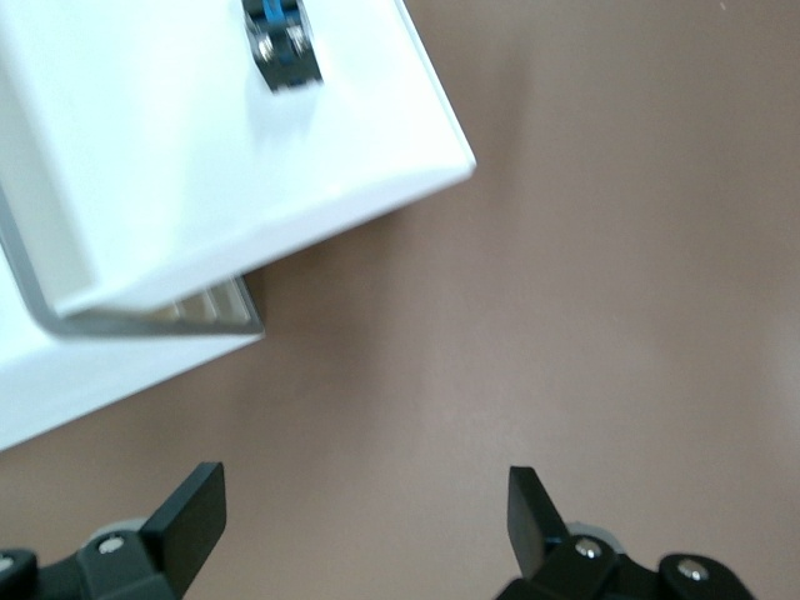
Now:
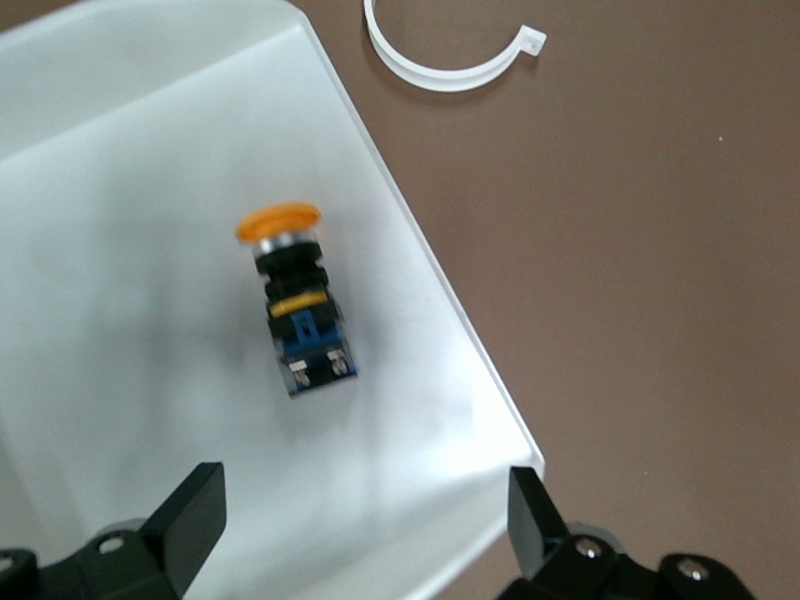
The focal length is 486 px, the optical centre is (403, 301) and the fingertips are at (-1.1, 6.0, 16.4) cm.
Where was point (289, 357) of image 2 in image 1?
[256, 26]
